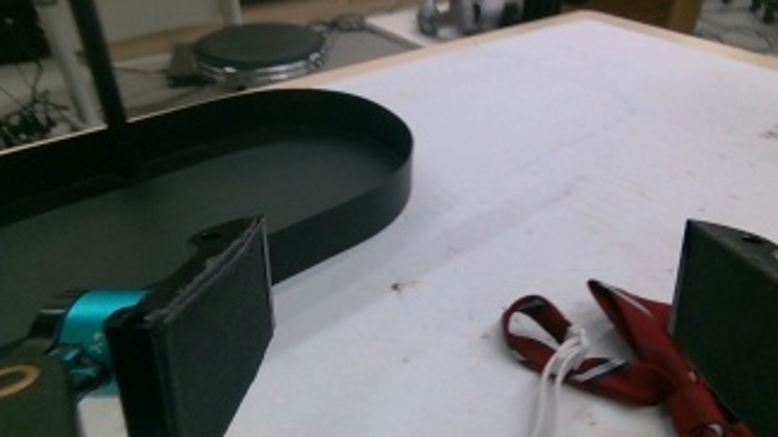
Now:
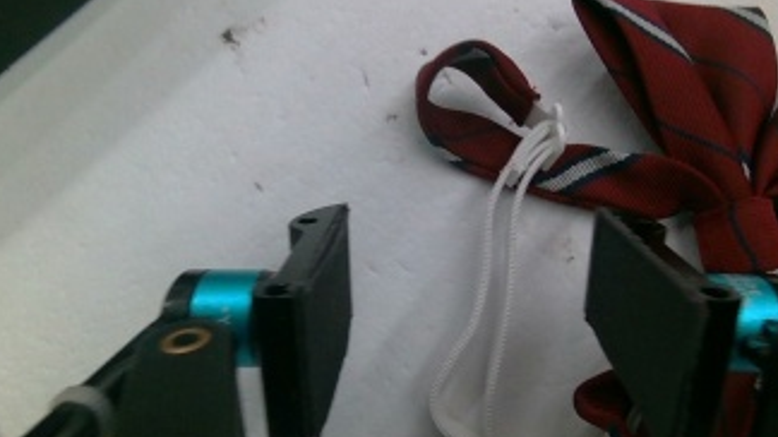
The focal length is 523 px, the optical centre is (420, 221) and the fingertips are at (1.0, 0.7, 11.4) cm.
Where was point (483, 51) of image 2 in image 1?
[540, 301]
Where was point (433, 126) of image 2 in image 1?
[510, 340]
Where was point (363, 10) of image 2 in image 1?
[471, 284]
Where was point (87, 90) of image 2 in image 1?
[314, 301]
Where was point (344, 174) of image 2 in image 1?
[456, 360]
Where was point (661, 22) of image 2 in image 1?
[637, 301]
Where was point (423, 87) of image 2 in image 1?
[505, 320]
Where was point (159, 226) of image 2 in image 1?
[344, 373]
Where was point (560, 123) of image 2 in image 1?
[583, 337]
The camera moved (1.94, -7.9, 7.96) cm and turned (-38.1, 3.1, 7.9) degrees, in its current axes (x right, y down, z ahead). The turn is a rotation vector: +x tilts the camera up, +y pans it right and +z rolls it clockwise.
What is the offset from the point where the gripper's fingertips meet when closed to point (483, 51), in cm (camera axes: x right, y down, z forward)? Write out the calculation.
Match in image 1: (540, 301)
Lens distortion: small
With the camera's turn undone = (540, 301) rotated by (38.1, -3.1, -7.9) degrees = (509, -91)
Parallax in y = -91 - 51 = -142 px
Pixels from centre = -91 - 221 = -312 px
Depth = (focal length * move down - pixels from centre * move ahead) / parallax = (523 * (-7.9) - (-312) * 7.96) / (-142) = (-4131.7 - (-2483.52)) / (-142) = -1648.18 / (-142) = 11.6 cm
Right of the camera = (x - centre x) * depth / focal length = (483 - 420) * 11.6 / 523 = 1.4 cm
Down from the camera = (y - centre y) * depth / focal length = (51 - 221) * 11.6 / 523 = -3.8 cm
From the fingertips = (right, down, depth) - fingertips = (1.4, -3.8, 11.6) - (1.0, 0.7, 11.4) = (0.4, -4.5, 0.2) cm
If I closed now, would that point be between the fingertips? no
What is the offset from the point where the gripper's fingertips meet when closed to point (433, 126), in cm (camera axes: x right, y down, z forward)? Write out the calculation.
Match in image 1: (510, 340)
Lens distortion: small
With the camera's turn undone = (510, 340) rotated by (38.1, -3.1, -7.9) degrees = (477, -38)
Parallax in y = -38 - 126 = -164 px
Pixels from centre = -38 - 221 = -259 px
Depth = (focal length * move down - pixels from centre * move ahead) / parallax = (523 * (-7.9) - (-259) * 7.96) / (-164) = (-4131.7 - (-2061.64)) / (-164) = -2070.06 / (-164) = 12.6 cm
Right of the camera = (x - centre x) * depth / focal length = (433 - 420) * 12.6 / 523 = 0.3 cm
Down from the camera = (y - centre y) * depth / focal length = (126 - 221) * 12.6 / 523 = -2.3 cm
From the fingertips = (right, down, depth) - fingertips = (0.3, -2.3, 12.6) - (1.0, 0.7, 11.4) = (-0.7, -3.0, 1.2) cm
If I closed now, would that point be between the fingertips? no
